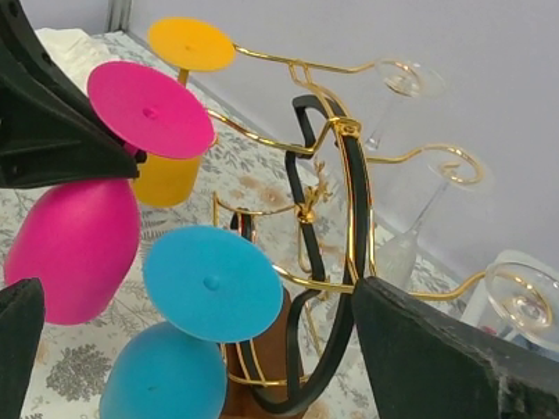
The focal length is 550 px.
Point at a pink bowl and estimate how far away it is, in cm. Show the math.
Location: (75, 244)
Endpoints: (28, 217), (125, 273)
Size in the image = sqrt((125 - 28)**2 + (273 - 217)**2) = 112 px
Physical size ~ 7.1 cm
Distance from the camera = focal length * physical size / size in the image = 550 * 7.1 / 112 = 34.9 cm
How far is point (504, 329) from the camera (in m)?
0.357
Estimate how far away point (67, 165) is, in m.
0.317
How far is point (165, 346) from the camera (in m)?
0.328
